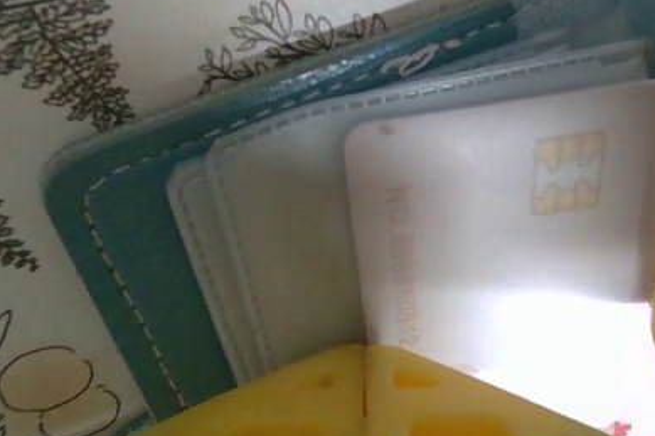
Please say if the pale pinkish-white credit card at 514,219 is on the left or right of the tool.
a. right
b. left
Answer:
a.
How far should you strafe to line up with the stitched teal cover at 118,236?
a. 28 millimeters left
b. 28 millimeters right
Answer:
a.
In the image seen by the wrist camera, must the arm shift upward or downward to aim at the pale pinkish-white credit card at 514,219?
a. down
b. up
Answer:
b.
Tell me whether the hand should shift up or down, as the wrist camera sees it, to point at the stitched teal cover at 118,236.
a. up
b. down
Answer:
a.
